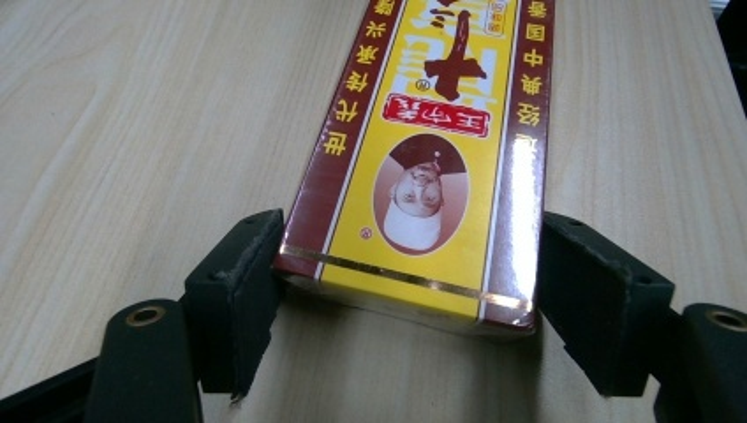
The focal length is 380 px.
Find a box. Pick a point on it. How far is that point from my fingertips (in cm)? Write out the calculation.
Where the fingertips would meet: at (406, 237), depth: about 11.4 cm
Box: at (411, 242), depth: about 7.8 cm
Forward = object depth - fingertip depth = 7.8 - 11.4 = -3.6 cm
Right of the fingertips: about -0.2 cm
Down from the fingertips: about -0.1 cm
Straight-line distance = sqrt(forward^2 + right^2 + down^2) = sqrt((-3.6)^2 + (-0.2)^2 + (-0.1)^2) = 3.6 cm
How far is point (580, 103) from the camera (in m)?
0.14
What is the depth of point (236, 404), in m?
0.09
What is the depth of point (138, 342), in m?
0.06
